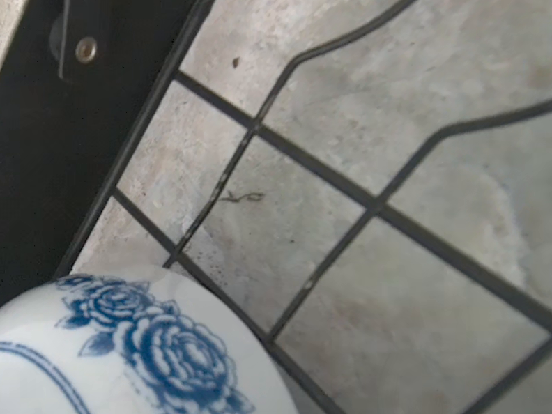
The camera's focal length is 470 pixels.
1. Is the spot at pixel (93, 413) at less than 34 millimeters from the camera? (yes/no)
no
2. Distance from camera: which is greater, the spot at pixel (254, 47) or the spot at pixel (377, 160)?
spot at pixel (254, 47)
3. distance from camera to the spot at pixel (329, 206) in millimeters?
141
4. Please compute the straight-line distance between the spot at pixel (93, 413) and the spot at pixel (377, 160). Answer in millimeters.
93
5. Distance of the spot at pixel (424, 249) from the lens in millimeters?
130
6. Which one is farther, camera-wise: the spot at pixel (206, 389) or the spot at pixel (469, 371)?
spot at pixel (469, 371)
